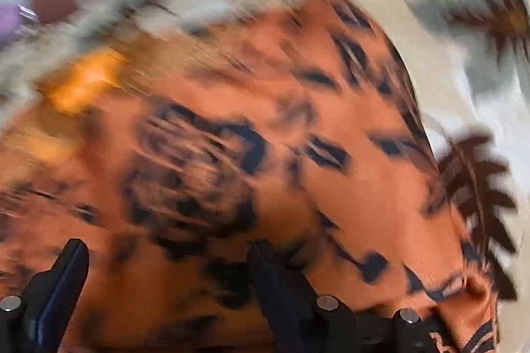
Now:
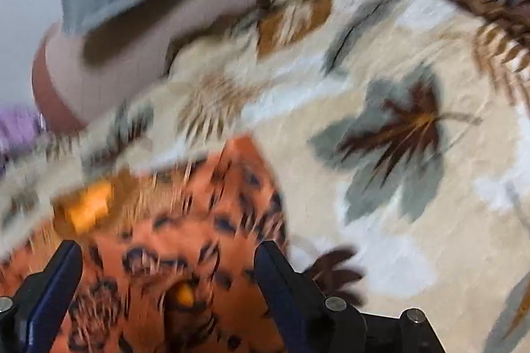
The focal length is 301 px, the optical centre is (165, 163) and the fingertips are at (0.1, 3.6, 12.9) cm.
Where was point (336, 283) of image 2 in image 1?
[480, 174]
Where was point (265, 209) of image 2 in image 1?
[385, 58]
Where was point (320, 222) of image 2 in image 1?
[444, 93]
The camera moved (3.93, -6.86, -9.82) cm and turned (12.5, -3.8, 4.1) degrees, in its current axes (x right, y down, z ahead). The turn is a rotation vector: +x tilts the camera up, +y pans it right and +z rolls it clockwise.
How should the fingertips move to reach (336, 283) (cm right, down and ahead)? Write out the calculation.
In image 1: (480, 174)
Lens distortion: too large to triangulate
Depth by eye ≈ 16.6 cm
Right of the camera ≈ 11.5 cm
Down from the camera ≈ 8.1 cm
Offset = (right, down, depth) − fingertips = (11.5, 8.1, 16.6) − (0.1, 3.6, 12.9) = (11.4, 4.5, 3.7) cm
If I closed now, would that point be between the fingertips? no
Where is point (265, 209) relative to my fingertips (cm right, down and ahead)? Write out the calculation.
In image 1: (385, 58)
Lens distortion: too large to triangulate
Depth by eye ≈ 21.3 cm
Right of the camera ≈ 7.4 cm
Down from the camera ≈ 3.5 cm
Offset = (right, down, depth) − fingertips = (7.4, 3.5, 21.3) − (0.1, 3.6, 12.9) = (7.3, -0.1, 8.4) cm
If I closed now, would that point be between the fingertips? no
